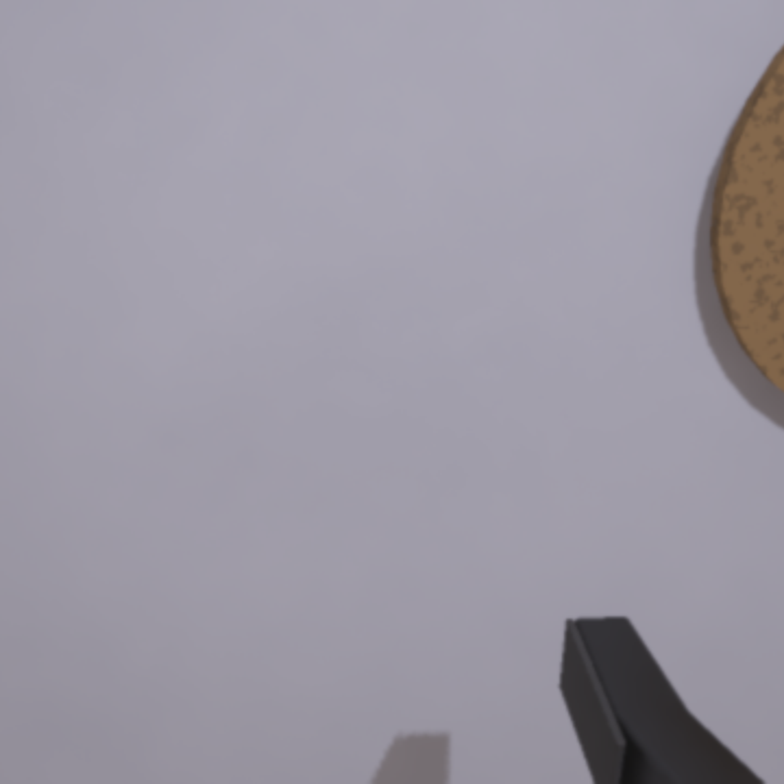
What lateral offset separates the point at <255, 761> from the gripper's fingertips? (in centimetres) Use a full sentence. The side-to-side move that centers the gripper on the point at <255, 761> is 0.6 cm left.
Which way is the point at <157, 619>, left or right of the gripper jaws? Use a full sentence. The side of the gripper that the point at <157, 619> is on is the left.
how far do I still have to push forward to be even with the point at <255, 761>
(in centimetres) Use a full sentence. Measured along the approach axis, the fingertips are short of the point at <255, 761> by 3.4 cm.
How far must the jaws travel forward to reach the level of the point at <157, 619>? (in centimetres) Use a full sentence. Along the gripper's pointing direction, the point at <157, 619> lies ahead of the fingertips by 3.5 cm.
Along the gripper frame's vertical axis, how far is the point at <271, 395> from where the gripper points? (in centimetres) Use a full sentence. Relative to where the jaws point in the wrist view, the point at <271, 395> is 3.3 cm up.
